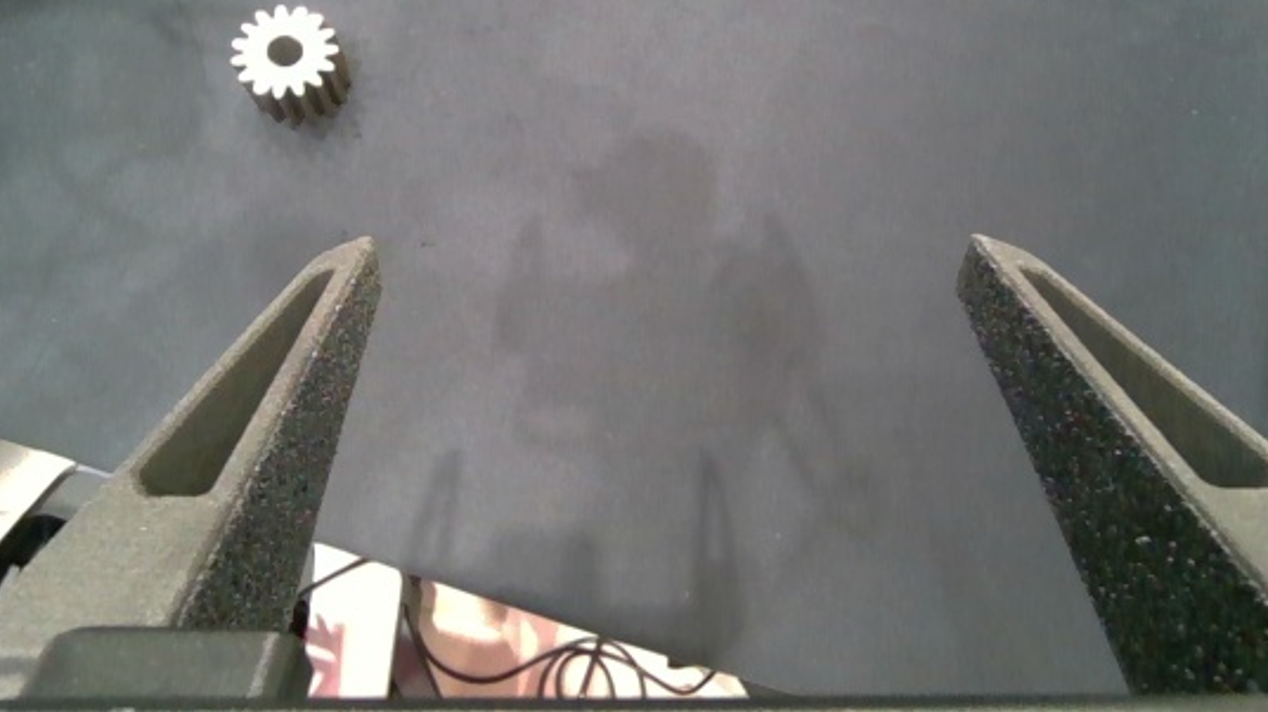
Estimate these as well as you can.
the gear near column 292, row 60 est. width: 4.1 centimeters
